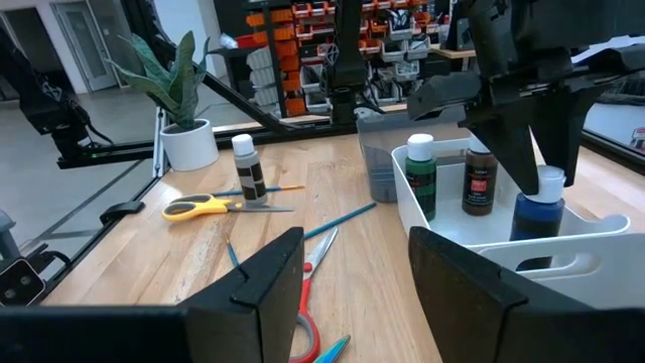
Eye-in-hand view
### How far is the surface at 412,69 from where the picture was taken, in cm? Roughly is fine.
Looks like 224 centimeters.

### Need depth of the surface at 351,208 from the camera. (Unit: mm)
433 millimeters, roughly.

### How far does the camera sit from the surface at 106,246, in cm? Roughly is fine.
I'd estimate 42 centimeters.

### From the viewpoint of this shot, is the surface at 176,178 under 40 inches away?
Yes.

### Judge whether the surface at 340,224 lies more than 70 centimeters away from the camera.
No.

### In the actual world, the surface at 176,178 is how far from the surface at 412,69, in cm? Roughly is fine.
roughly 203 centimeters

